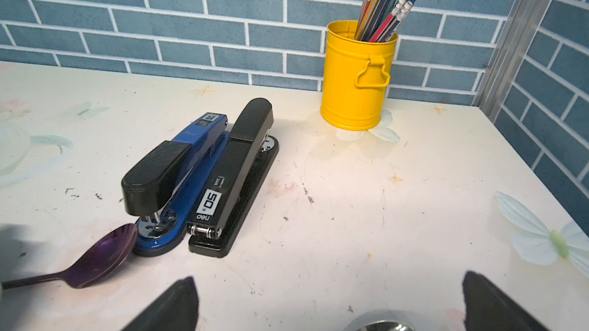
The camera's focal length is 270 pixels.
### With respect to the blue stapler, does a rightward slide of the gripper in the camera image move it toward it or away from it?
away from it

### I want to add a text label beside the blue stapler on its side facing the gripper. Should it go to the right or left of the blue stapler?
right

